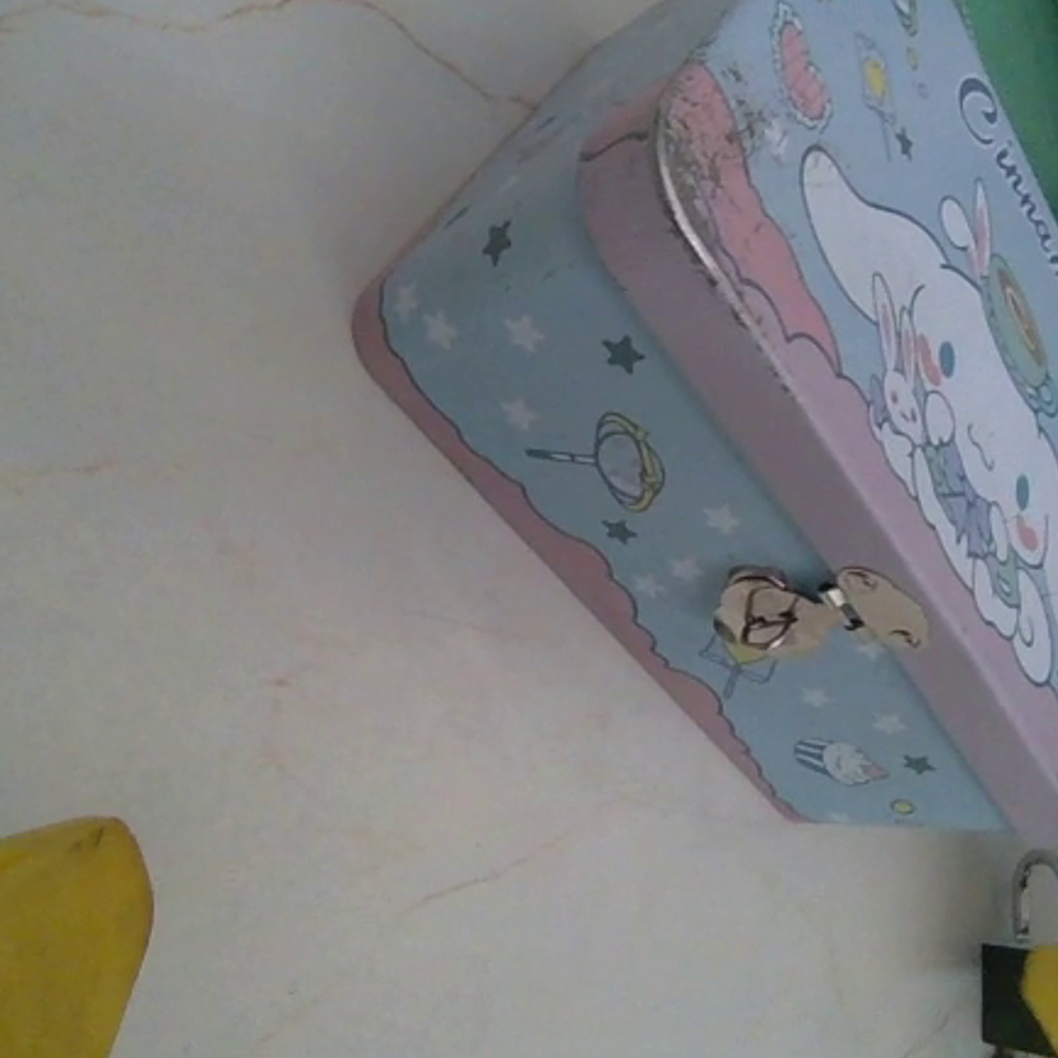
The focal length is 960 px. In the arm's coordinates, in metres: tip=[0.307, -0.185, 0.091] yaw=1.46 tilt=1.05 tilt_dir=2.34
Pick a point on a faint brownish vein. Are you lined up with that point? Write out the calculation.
Faint brownish vein: pixel (79, 8)
Spot straight below the gripper: (250, 842)
Offset right in the image ≈ -0.042 m
Offset up in the image ≈ 0.122 m
Image right, in the arm's axes = (cos(yaw), sin(yaw)) = (cos(1.46), sin(1.46)) = (0.111, 0.994)
Image up, in the arm's axes = (-sin(yaw), cos(yaw)) = (-0.994, 0.111)
Move = offset right · image right + offset up · image up = -0.042 · (0.111, 0.994) + 0.122 · (-0.994, 0.111) = (-0.126, -0.028) m
Goal = tip + move = (0.307, -0.185) + (-0.126, -0.028) = (0.181, -0.213) m
Distance to move = √((-0.126)² + (-0.028)²) = 0.129 m
Lined up (within 0.02 m)? 0.129 ≥ 0.02, so no
